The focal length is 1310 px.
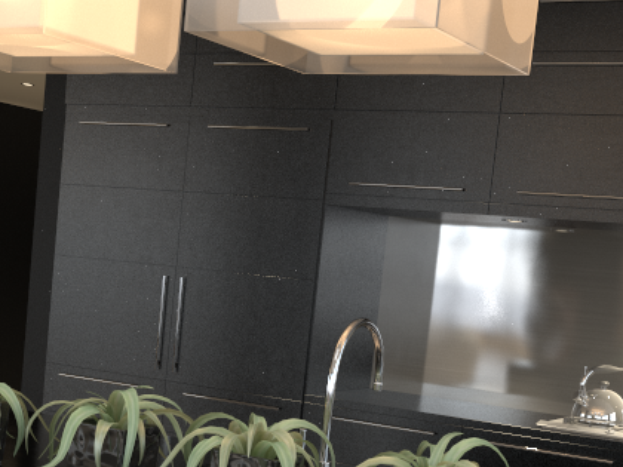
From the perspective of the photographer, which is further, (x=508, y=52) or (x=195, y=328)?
(x=195, y=328)

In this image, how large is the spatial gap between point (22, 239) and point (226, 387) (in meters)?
6.29

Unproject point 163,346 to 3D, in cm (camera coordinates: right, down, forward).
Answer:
(-68, 52, 600)

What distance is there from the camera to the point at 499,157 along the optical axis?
17.6 ft

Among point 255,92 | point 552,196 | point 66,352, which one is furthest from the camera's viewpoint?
point 66,352

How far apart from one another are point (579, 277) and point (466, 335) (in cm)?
56

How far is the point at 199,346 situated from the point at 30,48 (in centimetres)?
277

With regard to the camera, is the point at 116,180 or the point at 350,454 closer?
the point at 350,454

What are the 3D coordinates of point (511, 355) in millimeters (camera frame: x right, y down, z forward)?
(888, 551, 5996)

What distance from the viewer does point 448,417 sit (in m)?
5.38

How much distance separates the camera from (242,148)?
5.88 m

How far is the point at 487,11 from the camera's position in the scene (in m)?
2.70

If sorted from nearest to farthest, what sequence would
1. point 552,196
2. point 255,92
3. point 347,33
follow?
point 347,33, point 552,196, point 255,92

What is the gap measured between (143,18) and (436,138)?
2442 millimetres

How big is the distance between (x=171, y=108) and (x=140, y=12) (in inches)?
113

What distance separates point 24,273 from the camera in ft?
38.5

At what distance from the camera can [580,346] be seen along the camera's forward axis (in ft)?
19.2

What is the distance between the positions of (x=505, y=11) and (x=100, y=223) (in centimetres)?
370

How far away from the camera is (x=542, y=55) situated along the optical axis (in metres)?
5.32

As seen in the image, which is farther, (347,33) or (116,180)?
(116,180)

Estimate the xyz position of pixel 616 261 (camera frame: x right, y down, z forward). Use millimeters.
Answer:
(1291, 133, 5826)

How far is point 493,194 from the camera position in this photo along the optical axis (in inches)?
211

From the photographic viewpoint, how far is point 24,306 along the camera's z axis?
38.6 ft
